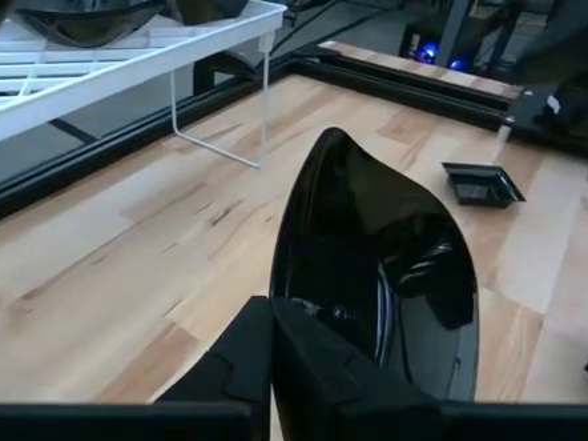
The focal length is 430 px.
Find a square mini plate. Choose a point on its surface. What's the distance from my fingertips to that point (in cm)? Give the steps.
Where the fingertips would meet: pixel (271, 319), depth ≈ 11.0 cm
Square mini plate: pixel (482, 184), depth ≈ 42.3 cm
Ahead = object depth - fingertip depth = 42.3 - 11.0 = 31.3 cm
Right of the fingertips ≈ 23.8 cm
Down from the fingertips ≈ -7.8 cm
Straight-line distance = sqrt(ahead^2 + right^2 + down^2) = sqrt(31.3^2 + 23.8^2 + (-7.8)^2) = 40.1 cm
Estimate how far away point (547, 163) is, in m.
0.480
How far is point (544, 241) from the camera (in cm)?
37.7
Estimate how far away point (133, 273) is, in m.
0.338
